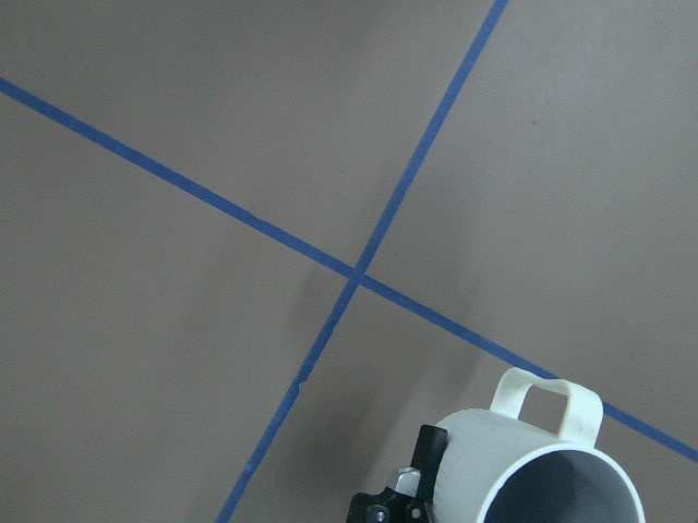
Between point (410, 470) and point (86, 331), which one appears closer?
point (410, 470)

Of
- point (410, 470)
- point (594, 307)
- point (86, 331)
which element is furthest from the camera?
point (594, 307)

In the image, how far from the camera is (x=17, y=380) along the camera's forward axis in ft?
1.33

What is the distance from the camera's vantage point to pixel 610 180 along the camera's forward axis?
0.44m

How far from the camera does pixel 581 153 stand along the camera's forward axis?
43.3 cm

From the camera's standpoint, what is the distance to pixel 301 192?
41.5 cm

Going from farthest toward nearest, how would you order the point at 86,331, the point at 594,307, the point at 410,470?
the point at 594,307 → the point at 86,331 → the point at 410,470

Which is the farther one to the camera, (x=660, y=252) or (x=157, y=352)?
(x=660, y=252)

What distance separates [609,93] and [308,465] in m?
0.41

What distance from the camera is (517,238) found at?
43.2 centimetres

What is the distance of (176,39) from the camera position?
0.40m

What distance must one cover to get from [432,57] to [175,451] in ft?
1.27

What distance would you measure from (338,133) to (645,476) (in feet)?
1.33

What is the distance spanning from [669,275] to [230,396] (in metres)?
0.39

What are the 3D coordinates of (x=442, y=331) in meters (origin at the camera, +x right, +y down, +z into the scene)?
(0.079, 0.057, 0.431)

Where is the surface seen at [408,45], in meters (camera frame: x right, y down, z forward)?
(0.048, -0.180, 0.416)

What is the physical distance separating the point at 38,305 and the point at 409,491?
12.69 inches

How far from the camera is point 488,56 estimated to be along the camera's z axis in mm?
422

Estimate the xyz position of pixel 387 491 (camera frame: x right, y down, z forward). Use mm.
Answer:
(20, 120, 267)

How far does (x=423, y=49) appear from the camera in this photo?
1.370ft

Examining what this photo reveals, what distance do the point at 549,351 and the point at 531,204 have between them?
12.8 centimetres

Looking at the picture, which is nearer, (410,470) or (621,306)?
(410,470)

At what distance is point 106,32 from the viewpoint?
15.60 inches
